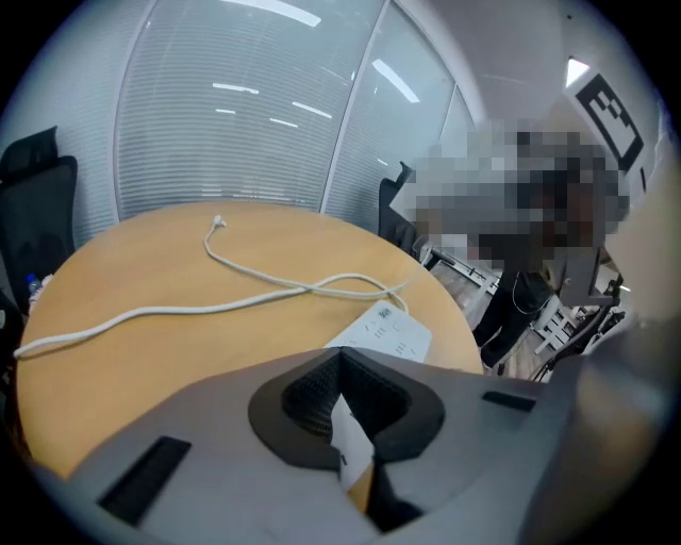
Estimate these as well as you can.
Given the spot at pixel (251, 283) and the white power strip near (386, 336), the farther one from the lens is the spot at pixel (251, 283).
Given the spot at pixel (459, 349) and the spot at pixel (272, 180), the farther one from the lens is the spot at pixel (272, 180).
Given the spot at pixel (333, 187) and the spot at pixel (445, 315), the farther one from the lens is the spot at pixel (333, 187).
Given the spot at pixel (336, 146) and the spot at pixel (408, 146), the farther one from the lens is the spot at pixel (408, 146).
The direct distance between the spot at pixel (445, 315) and the white power strip near (386, 336) works out to 198 millimetres.
